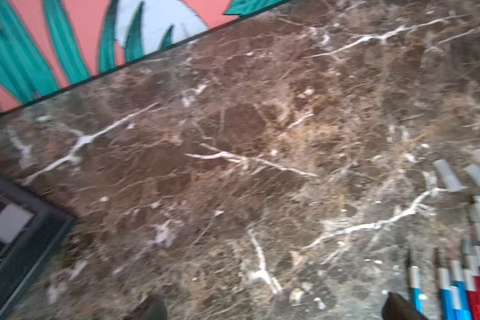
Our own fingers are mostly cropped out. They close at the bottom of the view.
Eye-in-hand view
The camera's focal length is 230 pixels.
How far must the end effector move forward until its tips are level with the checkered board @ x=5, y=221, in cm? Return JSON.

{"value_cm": 12.0}

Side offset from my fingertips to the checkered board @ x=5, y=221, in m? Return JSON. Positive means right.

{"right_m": -0.267}

